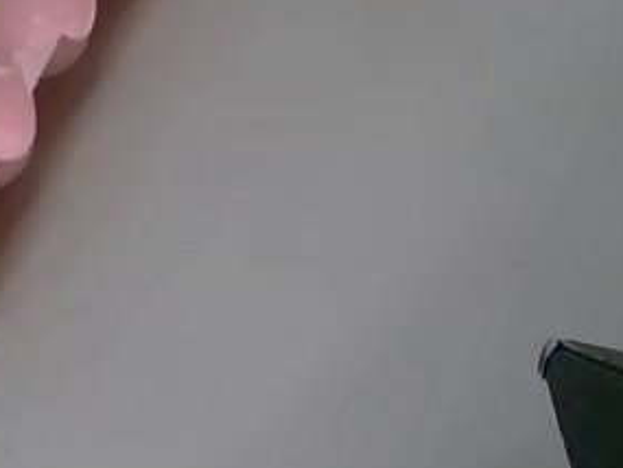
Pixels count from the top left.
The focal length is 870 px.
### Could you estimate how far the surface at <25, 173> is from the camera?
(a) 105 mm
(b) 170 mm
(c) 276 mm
c

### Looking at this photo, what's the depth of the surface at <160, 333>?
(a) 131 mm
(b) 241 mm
b

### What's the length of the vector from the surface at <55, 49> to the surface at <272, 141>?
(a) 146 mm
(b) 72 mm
b

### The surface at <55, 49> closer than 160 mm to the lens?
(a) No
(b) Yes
a

